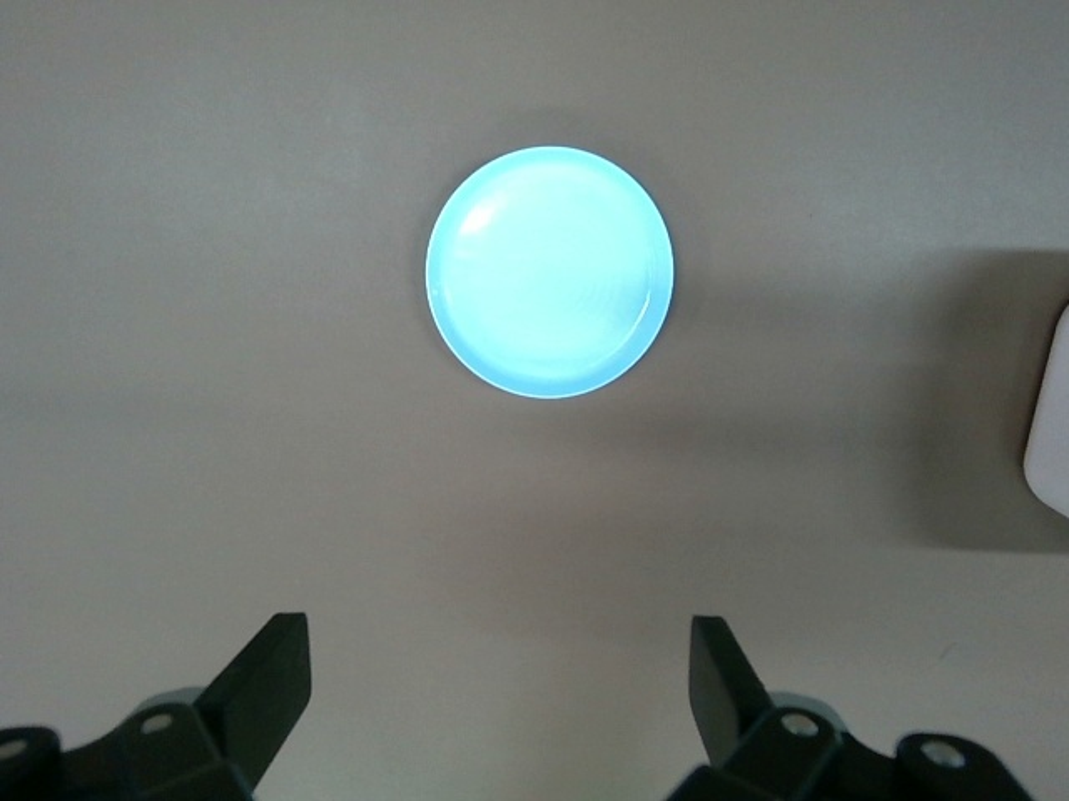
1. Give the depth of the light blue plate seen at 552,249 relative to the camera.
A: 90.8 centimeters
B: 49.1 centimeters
B
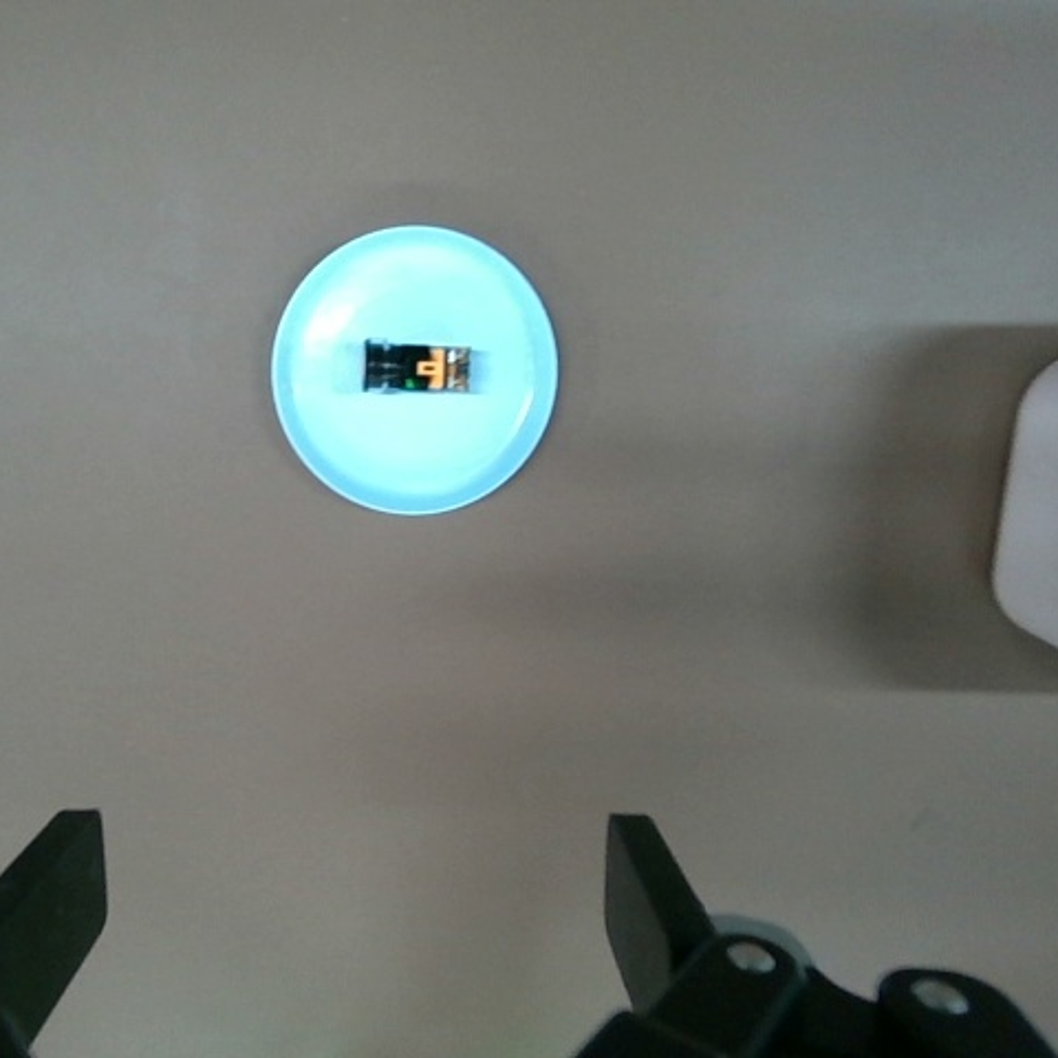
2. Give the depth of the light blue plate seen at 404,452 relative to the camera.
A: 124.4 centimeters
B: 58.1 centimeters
B
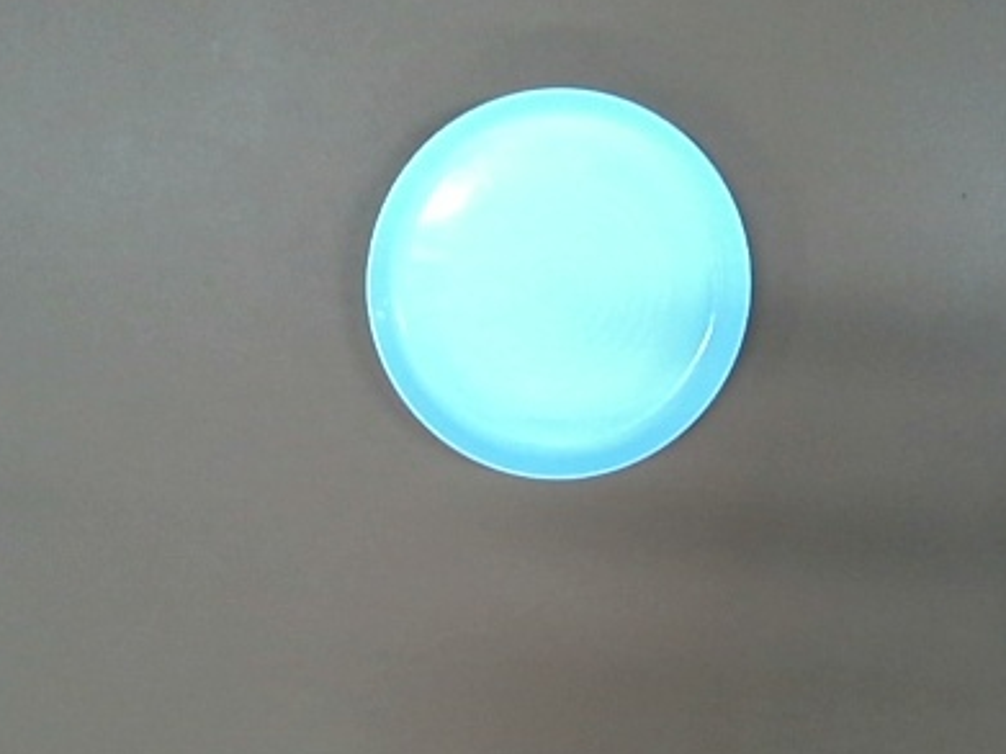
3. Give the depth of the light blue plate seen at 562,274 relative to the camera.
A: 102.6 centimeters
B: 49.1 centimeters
B
